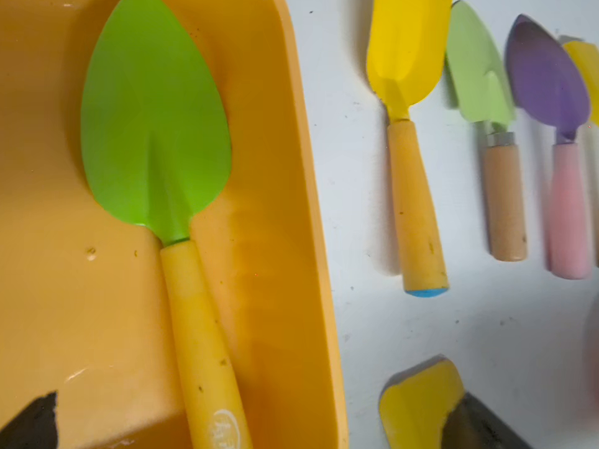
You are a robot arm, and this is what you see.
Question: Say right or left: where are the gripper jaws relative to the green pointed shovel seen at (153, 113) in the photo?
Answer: right

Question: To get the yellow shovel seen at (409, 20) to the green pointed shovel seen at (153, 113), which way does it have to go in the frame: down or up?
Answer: down

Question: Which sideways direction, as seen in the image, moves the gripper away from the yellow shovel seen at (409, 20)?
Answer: left

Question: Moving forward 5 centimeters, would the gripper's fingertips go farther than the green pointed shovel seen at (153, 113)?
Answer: nope

